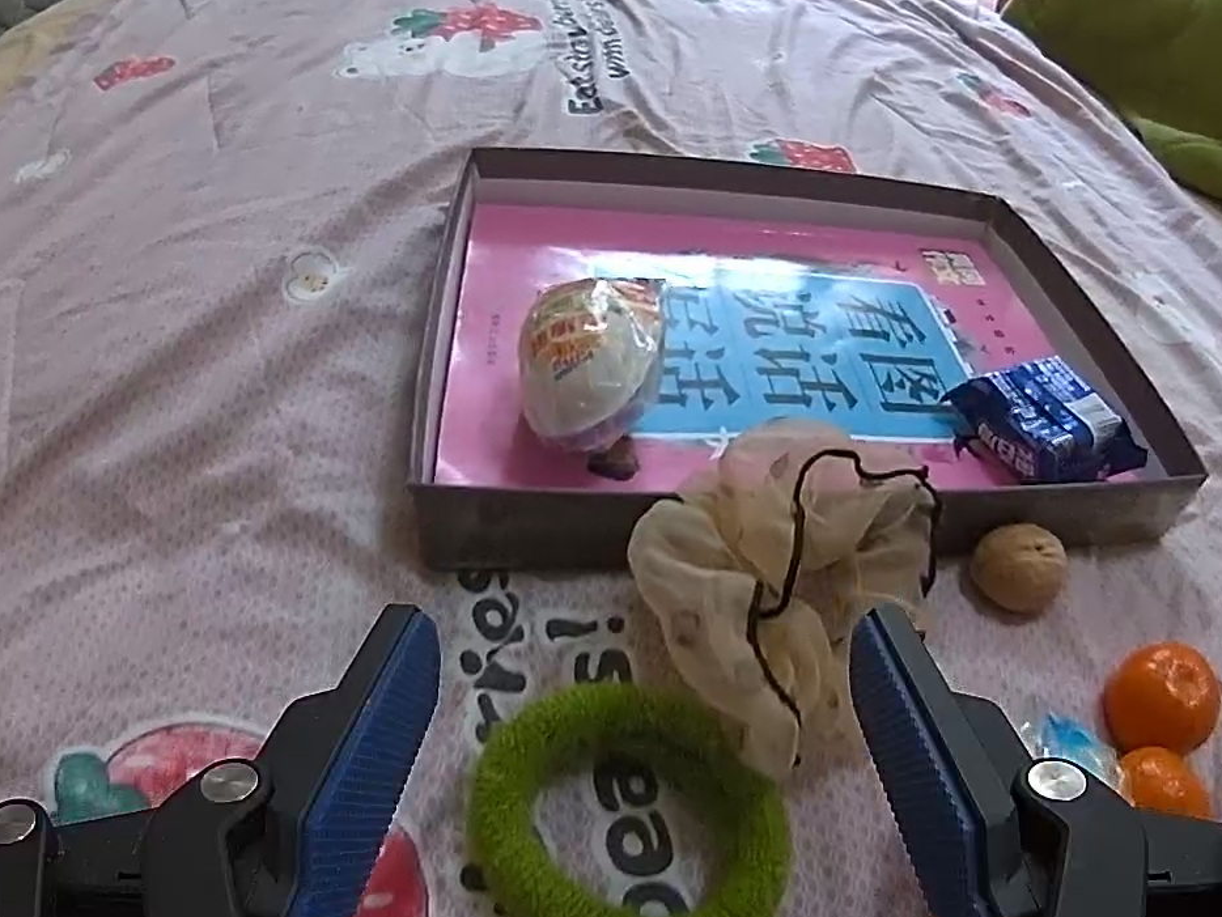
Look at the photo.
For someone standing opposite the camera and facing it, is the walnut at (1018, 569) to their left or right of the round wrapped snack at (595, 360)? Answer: Left.
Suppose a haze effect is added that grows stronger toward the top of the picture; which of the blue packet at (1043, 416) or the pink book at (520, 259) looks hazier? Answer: The pink book.
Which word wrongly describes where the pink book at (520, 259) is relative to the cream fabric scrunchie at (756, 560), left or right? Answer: Right.
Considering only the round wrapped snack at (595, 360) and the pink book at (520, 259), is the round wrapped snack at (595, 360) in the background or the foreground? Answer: The foreground.
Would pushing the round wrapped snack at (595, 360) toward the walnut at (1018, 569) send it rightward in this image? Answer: Yes.
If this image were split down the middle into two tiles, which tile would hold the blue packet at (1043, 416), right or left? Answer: Right.
